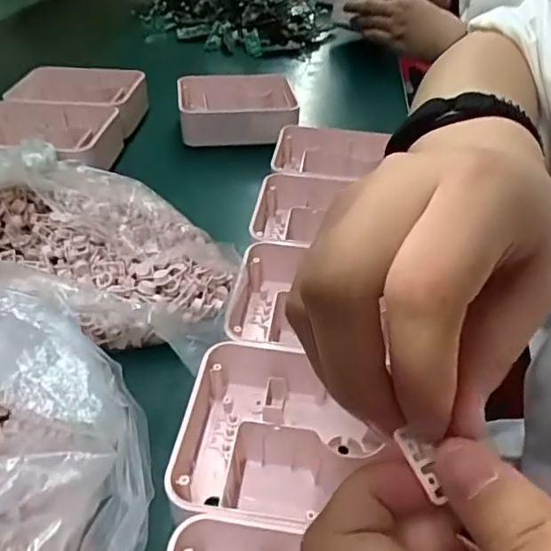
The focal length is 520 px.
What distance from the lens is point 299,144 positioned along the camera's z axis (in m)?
0.517

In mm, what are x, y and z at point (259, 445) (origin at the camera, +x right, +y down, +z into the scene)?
(-8, 88, 271)

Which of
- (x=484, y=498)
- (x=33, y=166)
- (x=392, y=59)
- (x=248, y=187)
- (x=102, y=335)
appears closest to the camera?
(x=484, y=498)

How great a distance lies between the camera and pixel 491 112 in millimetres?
211

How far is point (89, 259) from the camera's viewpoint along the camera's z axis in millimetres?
379

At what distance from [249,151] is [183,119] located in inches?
3.08

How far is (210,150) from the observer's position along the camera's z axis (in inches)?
21.82

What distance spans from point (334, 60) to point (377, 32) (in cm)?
7.0

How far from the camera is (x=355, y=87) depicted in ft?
2.512

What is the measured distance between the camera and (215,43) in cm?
78.2

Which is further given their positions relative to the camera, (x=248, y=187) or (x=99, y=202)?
(x=248, y=187)

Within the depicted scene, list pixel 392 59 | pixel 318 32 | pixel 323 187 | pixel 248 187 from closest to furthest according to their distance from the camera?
pixel 323 187 → pixel 248 187 → pixel 392 59 → pixel 318 32

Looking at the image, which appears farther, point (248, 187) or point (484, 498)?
point (248, 187)

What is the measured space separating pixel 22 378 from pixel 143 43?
0.712m

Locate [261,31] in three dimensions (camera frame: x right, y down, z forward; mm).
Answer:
(-21, -378, 811)

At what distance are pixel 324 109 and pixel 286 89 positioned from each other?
8.05 inches

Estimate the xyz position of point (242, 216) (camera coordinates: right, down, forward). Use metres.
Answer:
(-0.037, -0.065, 0.576)

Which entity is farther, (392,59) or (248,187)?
(392,59)

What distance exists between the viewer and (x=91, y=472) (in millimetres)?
207

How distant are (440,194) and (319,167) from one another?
1.179 ft

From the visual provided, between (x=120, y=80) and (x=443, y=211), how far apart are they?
0.509 metres

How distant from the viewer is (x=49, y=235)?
0.398 meters

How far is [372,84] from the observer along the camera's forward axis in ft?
2.542
